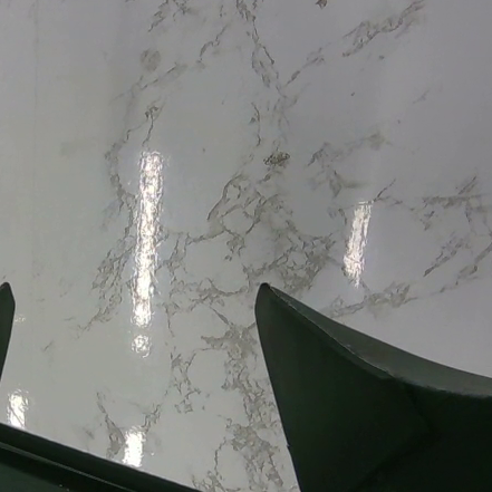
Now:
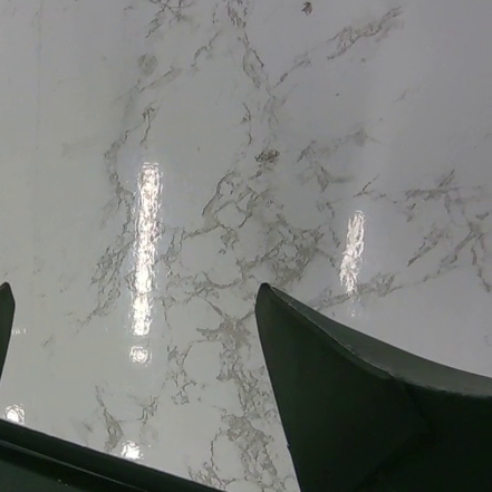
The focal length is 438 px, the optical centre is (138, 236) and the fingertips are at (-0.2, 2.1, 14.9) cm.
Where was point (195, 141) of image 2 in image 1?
[200, 142]
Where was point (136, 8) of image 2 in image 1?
[138, 0]
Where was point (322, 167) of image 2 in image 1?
[335, 172]
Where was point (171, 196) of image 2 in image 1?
[175, 200]
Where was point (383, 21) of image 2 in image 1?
[404, 15]
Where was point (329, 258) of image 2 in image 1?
[341, 266]
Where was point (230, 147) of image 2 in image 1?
[237, 149]
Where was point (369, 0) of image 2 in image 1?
out of view
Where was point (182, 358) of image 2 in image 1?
[186, 366]
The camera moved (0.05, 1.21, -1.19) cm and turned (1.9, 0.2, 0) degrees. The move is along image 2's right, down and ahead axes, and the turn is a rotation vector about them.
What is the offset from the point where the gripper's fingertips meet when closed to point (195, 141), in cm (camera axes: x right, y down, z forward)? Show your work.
Same point in image 1: (200, 142)
Lens distortion: small
With the camera's turn undone = (200, 142) rotated by (-1.9, -0.2, 0) degrees = (198, 157)
Parallax in y = 157 − 141 = 16 px
Pixels from centre = 157 − 236 = -79 px
Depth = (focal length × move down − pixels from centre × move ahead) ÷ parallax = (438 × 1.21 − (-79) × (-1.19)) ÷ 16 = (529.98 − 94.01) ÷ 16 = 435.97 ÷ 16 = 27.2 cm
Right of the camera = (x − centre x) × depth ÷ focal length = (195 − 138) × 27.2 ÷ 438 = 3.5 cm
Down from the camera = (y − centre y) × depth ÷ focal length = (141 − 236) × 27.2 ÷ 438 = -5.9 cm
From the fingertips = (right, down, depth) − fingertips = (3.5, -5.9, 27.2) − (-0.2, 2.1, 14.9) = (3.7, -8.0, 12.3) cm
Would the fingertips close on that exact spot? no
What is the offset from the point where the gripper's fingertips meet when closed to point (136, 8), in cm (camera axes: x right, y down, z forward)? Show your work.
Same point in image 1: (138, 0)
Lens distortion: small
With the camera's turn undone = (138, 0) rotated by (-1.9, -0.2, 0) degrees = (136, 18)
Parallax in y = 18 − 8 = 10 px
Pixels from centre = 18 − 236 = -218 px
Depth = (focal length × move down − pixels from centre × move ahead) ÷ parallax = (438 × 1.21 − (-218) × (-1.19)) ÷ 10 = (529.98 − 259.42) ÷ 10 = 270.56 ÷ 10 = 27.1 cm
Right of the camera = (x − centre x) × depth ÷ focal length = (136 − 138) × 27.1 ÷ 438 = -0.1 cm
Down from the camera = (y − centre y) × depth ÷ focal length = (8 − 236) × 27.1 ÷ 438 = -14.1 cm
From the fingertips = (right, down, depth) − fingertips = (-0.1, -14.1, 27.1) − (-0.2, 2.1, 14.9) = (0.1, -16.2, 12.2) cm
Would the fingertips close on that exact spot? no
